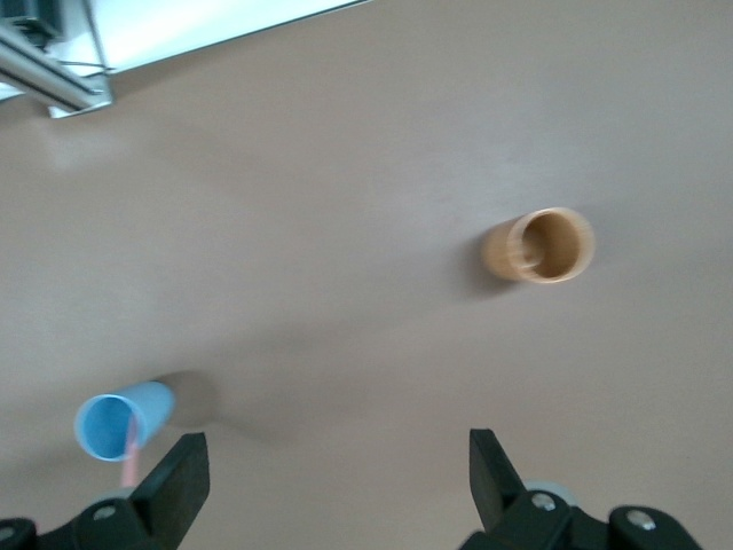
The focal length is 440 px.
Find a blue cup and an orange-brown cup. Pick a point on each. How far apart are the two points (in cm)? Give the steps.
Blue cup: pixel (120, 422), depth ≈ 56.0 cm
Orange-brown cup: pixel (542, 245), depth ≈ 56.8 cm
Gap across the image ≈ 58.4 cm
Depth gap = 56.8 - 56.0 = 0.8 cm
Distance = sqrt(gap across the image^2 + depth gap^2) = sqrt(58.4^2 + 0.8^2) = 58.4 cm
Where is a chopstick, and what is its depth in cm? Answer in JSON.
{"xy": [132, 450], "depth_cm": 50.4}
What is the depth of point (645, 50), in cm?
56.1
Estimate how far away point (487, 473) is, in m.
0.124
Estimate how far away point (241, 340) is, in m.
0.601
